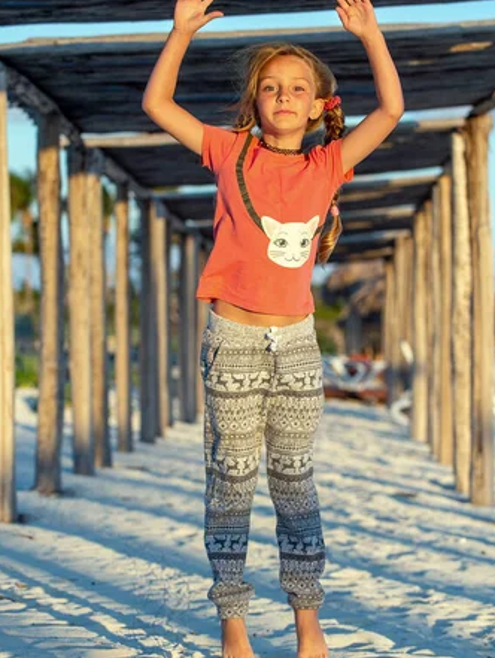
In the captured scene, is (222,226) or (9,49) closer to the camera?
(222,226)

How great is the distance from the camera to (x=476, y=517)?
28.5 ft

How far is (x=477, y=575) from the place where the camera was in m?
6.25

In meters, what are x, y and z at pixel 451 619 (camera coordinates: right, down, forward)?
(0.88, 1.25, 5.07)

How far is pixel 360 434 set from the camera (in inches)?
667

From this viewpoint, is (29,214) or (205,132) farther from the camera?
(29,214)

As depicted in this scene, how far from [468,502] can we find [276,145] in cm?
624

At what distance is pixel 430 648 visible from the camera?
451 cm

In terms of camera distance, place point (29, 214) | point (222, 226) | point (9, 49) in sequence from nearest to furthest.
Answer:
1. point (222, 226)
2. point (9, 49)
3. point (29, 214)

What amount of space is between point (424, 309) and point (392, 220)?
1476 millimetres

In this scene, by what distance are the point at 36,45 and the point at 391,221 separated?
9.91 m

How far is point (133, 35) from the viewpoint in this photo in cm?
670

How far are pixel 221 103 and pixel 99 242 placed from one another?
339 centimetres

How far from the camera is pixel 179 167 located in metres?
11.4

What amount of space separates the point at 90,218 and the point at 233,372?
6.92m

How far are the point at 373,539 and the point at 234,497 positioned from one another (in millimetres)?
3672

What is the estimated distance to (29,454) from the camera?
11.7 metres

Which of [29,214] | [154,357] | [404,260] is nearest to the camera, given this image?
[154,357]

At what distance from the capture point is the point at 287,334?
152 inches

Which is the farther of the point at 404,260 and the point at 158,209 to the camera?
the point at 404,260

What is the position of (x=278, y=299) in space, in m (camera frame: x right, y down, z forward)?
(0.10, -0.10, 3.83)

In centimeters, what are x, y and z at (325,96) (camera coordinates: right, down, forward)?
(27, -79, 406)

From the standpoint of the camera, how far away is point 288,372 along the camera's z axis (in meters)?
3.87
